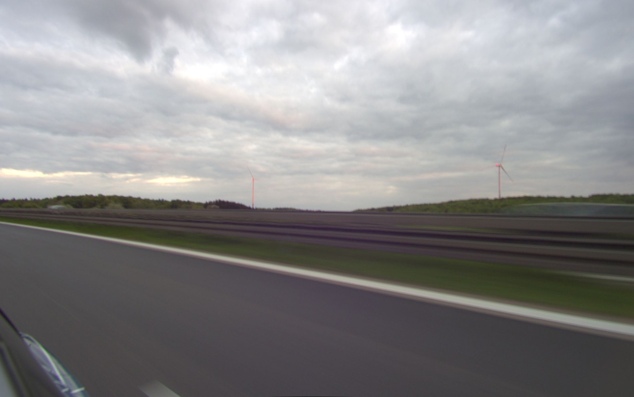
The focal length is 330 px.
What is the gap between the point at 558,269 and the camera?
4.76m

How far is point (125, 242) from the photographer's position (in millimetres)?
12768

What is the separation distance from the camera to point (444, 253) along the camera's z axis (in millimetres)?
5745

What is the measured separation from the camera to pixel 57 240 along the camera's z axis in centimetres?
1459

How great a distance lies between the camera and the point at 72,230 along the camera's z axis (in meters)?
19.2

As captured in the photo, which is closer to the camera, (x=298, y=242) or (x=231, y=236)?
(x=298, y=242)

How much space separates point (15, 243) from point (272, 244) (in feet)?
38.3

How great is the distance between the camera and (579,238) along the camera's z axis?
6.51 metres

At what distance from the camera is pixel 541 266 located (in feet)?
15.9

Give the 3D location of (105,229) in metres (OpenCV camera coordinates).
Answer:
(-10.83, 1.64, 17.31)

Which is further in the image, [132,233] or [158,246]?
[132,233]

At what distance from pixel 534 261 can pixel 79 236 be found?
18794 mm

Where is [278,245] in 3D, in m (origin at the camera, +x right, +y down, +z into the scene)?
(-0.97, 1.36, 9.56)

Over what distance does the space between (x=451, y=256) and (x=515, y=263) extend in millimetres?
929

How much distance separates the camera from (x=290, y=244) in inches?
349

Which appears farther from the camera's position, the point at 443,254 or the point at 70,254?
the point at 70,254

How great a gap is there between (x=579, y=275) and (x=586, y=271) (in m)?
0.63

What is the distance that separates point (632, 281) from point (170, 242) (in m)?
12.1

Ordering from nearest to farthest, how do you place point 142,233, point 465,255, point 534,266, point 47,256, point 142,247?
point 534,266
point 465,255
point 47,256
point 142,247
point 142,233

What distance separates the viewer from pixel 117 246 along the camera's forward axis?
12104 millimetres

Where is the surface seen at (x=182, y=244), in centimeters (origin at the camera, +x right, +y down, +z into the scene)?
(-447, 157, 1133)

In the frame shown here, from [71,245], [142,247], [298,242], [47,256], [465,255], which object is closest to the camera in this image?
[465,255]

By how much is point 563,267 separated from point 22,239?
19.8m
